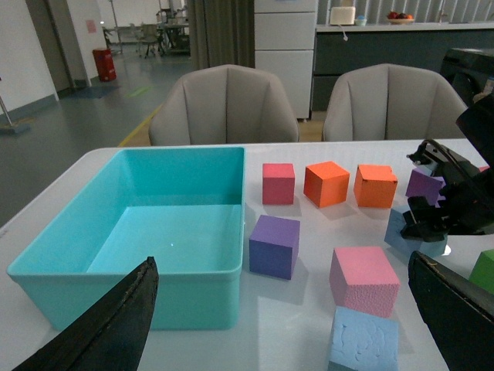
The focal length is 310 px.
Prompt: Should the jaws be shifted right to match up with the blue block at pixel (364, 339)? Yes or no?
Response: Yes.

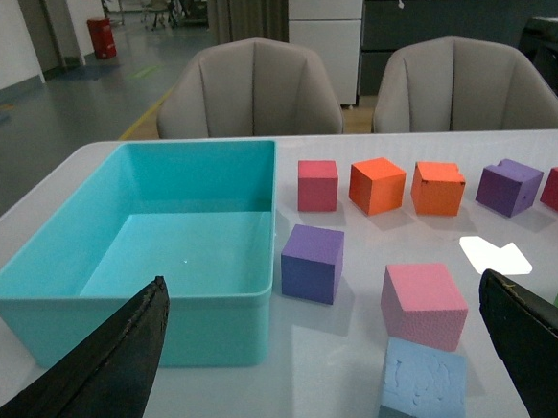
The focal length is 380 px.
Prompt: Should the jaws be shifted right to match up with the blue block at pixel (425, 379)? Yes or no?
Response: Yes.

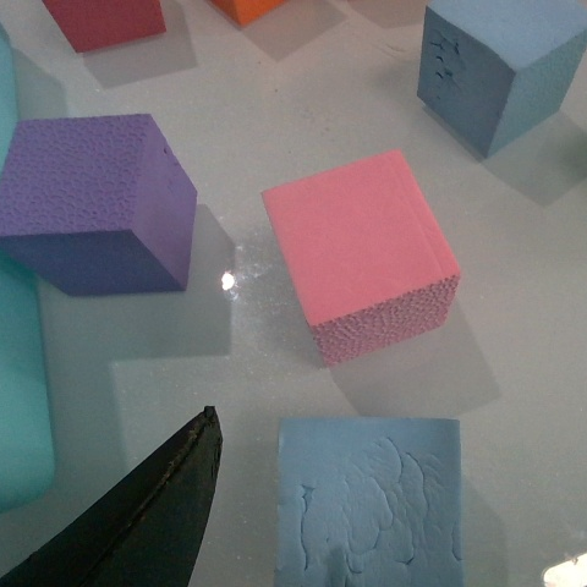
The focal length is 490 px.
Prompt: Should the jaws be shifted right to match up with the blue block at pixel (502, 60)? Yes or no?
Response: Yes.

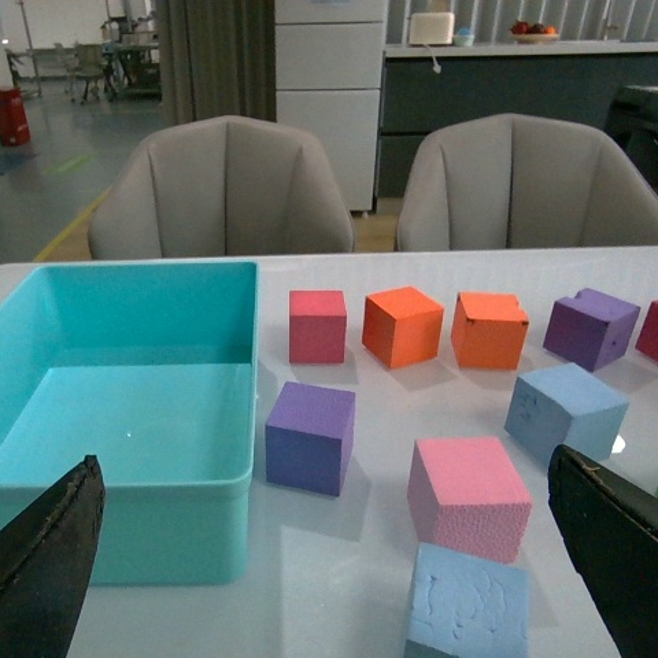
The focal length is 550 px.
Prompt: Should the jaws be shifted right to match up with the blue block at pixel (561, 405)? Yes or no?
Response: Yes.

